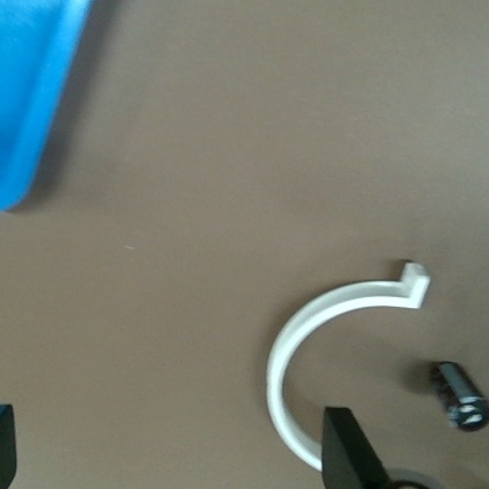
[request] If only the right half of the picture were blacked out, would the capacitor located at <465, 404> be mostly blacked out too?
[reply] yes
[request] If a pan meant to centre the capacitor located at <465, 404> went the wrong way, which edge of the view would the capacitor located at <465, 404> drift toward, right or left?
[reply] right
